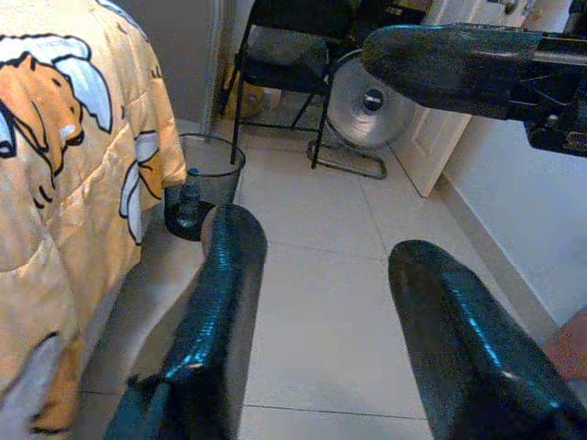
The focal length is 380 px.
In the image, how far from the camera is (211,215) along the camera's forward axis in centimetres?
10.8

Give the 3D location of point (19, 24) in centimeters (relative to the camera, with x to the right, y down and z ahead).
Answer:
(-39.8, -28.2, 53.0)

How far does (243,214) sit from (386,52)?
0.087 metres

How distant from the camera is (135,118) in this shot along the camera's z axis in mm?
740

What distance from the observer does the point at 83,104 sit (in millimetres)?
542

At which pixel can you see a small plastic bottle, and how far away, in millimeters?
[190,197], 1079 millimeters

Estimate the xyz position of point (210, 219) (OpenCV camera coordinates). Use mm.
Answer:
(-25, 0, 106)

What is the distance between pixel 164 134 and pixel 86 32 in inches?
10.23

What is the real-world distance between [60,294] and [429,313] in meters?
0.504

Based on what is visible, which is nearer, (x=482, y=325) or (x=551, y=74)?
(x=482, y=325)

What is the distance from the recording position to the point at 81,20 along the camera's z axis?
63.5cm

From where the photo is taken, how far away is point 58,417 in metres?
0.464

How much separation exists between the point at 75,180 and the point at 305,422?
647 mm

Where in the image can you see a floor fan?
[368,100]

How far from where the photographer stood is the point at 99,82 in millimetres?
590

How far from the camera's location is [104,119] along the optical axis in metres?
0.585

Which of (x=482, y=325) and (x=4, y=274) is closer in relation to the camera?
(x=482, y=325)

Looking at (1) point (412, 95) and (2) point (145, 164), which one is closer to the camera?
(1) point (412, 95)

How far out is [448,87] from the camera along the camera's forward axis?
0.135 meters
